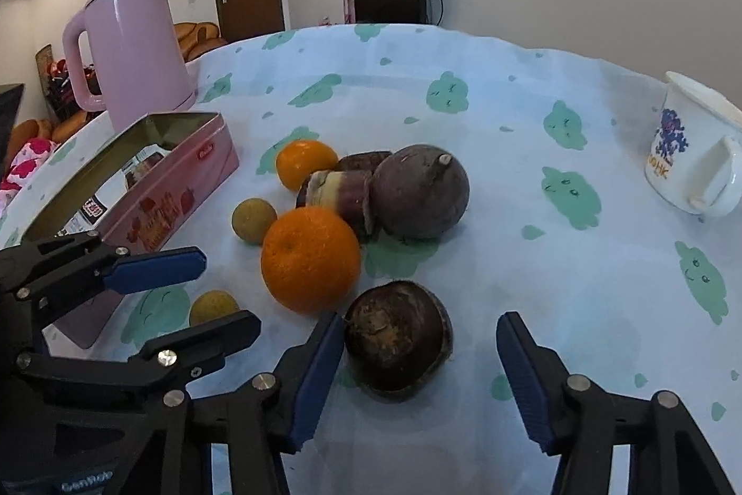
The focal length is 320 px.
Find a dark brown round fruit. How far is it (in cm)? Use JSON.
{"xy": [398, 329], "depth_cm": 11.0}
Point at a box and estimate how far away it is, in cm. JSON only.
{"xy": [196, 143], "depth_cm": 18.4}
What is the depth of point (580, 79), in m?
0.283
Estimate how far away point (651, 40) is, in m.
0.758
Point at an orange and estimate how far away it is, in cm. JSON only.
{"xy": [310, 262], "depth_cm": 12.3}
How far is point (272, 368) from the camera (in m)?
0.124
